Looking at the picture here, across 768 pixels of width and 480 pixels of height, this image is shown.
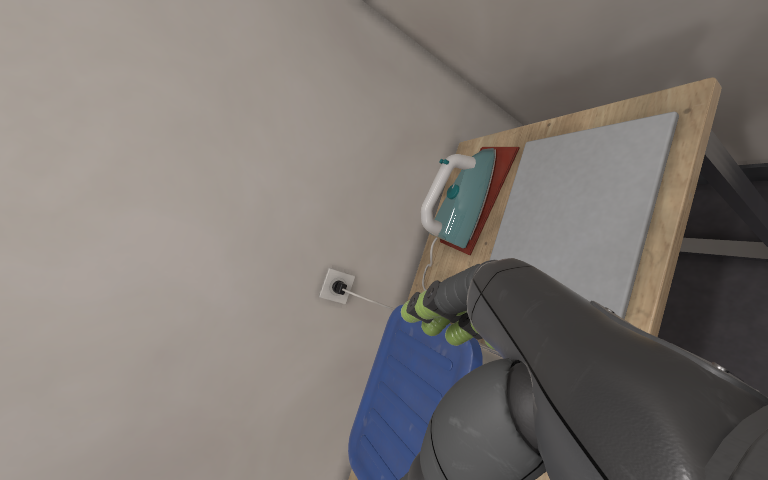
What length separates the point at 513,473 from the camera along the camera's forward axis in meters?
0.085

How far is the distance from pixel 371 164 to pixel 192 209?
46.7cm

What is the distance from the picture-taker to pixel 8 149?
618 millimetres

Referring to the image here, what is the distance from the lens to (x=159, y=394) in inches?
29.99

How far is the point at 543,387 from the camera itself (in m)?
0.078

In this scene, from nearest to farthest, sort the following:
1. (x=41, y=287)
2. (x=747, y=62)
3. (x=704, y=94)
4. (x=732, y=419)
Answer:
(x=732, y=419) < (x=704, y=94) < (x=41, y=287) < (x=747, y=62)

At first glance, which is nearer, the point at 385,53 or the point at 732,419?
the point at 732,419

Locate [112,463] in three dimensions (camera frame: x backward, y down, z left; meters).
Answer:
(-0.730, 0.481, 0.585)

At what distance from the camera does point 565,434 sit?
0.225 feet

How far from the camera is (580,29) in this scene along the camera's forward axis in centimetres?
78.0

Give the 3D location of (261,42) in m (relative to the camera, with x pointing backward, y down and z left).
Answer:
(-0.804, -0.468, 0.290)

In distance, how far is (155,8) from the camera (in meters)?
0.703

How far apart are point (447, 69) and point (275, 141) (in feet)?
1.953

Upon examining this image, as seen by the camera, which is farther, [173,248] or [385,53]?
[385,53]

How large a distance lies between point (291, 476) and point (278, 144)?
0.886 m

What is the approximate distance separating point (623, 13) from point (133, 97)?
3.388 ft

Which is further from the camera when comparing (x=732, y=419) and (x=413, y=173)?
(x=413, y=173)

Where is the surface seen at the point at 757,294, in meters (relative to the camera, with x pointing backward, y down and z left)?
(-1.002, 0.161, -1.104)

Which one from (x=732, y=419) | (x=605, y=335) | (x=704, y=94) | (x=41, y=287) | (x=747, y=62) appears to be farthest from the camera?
(x=747, y=62)

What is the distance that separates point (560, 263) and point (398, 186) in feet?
1.681

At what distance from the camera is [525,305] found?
3.97 inches

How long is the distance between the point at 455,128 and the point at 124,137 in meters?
0.875

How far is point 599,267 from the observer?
1.913 ft
